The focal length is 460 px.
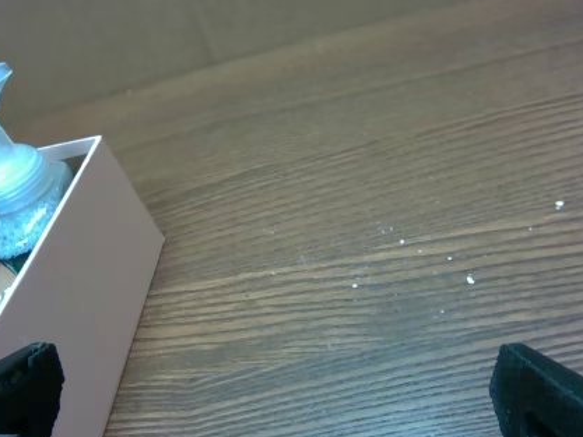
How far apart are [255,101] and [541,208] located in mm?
308

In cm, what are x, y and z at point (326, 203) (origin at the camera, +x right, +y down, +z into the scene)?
(2.6, -1.2, 35.3)

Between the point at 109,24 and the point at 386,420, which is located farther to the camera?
the point at 109,24

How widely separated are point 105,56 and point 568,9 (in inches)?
21.30

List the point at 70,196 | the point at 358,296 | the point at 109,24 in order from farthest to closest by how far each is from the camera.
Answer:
the point at 109,24 → the point at 358,296 → the point at 70,196

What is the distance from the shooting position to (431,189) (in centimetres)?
33.6

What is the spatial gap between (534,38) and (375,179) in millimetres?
244

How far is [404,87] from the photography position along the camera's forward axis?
0.442m

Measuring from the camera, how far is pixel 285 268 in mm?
315

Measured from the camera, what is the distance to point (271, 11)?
1.805 feet

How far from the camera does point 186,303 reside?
0.314 m

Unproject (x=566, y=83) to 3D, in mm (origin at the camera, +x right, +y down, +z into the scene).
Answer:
(231, -114, 386)

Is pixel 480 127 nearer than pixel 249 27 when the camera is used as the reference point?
Yes

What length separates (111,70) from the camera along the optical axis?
1.933 feet

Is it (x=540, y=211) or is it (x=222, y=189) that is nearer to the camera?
(x=540, y=211)

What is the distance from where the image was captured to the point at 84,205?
0.271 m

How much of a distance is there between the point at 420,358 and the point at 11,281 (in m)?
0.333

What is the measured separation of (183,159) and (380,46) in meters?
0.259

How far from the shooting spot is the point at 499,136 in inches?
14.13

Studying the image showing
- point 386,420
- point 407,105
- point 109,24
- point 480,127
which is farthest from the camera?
point 109,24

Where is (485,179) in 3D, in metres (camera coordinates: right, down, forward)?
(0.138, -0.028, 0.330)

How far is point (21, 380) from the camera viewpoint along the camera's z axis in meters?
0.082

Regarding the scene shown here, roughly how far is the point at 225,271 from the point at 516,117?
26.1cm
